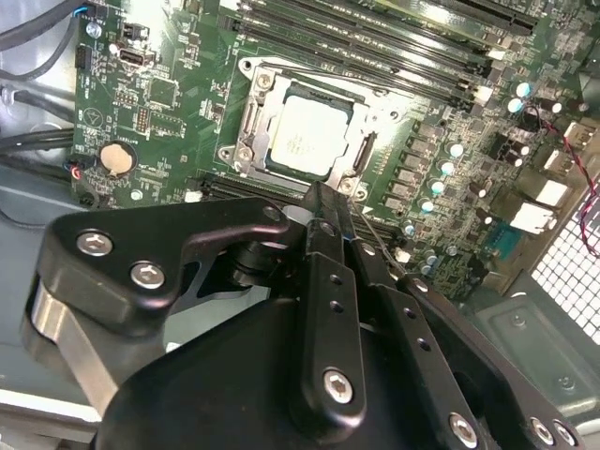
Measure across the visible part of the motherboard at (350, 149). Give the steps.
True size: about 32.7 cm
Edges: (73, 149), (585, 149)
Apparent size = 585 - 73 = 512 px
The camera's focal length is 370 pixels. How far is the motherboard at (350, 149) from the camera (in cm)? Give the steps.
Distance = focal length * true size / apparent size = 370 * 32.7 / 512 = 23.6 cm
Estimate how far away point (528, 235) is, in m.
0.252
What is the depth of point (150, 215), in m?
0.085
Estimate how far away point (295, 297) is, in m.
0.098
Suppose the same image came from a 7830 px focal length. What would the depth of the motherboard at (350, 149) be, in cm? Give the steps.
Distance = focal length * true size / apparent size = 7830 * 32.7 / 512 = 500.1 cm
